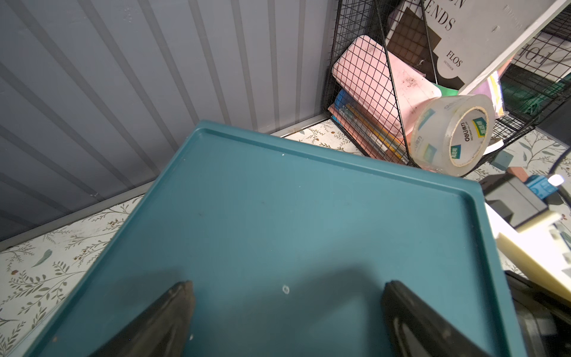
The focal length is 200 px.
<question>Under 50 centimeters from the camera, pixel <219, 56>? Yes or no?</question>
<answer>Yes</answer>
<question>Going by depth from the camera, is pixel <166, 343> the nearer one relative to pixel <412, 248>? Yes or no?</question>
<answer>Yes</answer>
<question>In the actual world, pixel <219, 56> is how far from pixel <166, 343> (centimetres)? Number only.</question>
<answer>35</answer>
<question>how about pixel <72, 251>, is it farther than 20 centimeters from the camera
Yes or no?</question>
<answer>Yes</answer>
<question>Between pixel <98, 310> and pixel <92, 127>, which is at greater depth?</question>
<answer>pixel <92, 127></answer>
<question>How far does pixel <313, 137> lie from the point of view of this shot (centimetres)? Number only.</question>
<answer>46</answer>
